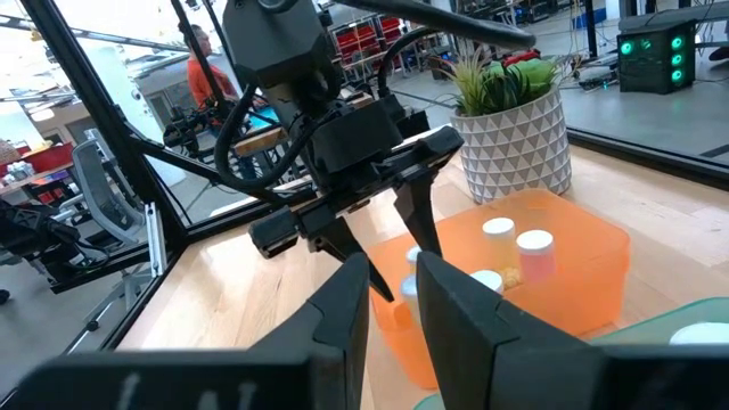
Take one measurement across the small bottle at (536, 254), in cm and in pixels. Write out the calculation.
Actual span ~ 2.5 cm
Edges: (520, 257), (553, 252)
Span in pixels = sqrt((553 - 520)**2 + (257 - 252)**2) = 33 px
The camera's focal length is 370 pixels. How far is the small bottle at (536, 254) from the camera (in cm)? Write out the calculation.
Distance from the camera = focal length * actual span / span in pixels = 370 * 2.5 / 33 = 28.0 cm
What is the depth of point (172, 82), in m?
3.915
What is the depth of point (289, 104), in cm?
28.5
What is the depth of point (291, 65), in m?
0.226
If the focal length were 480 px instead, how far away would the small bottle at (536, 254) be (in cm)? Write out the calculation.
Distance from the camera = focal length * actual span / span in pixels = 480 * 2.5 / 33 = 36.4 cm
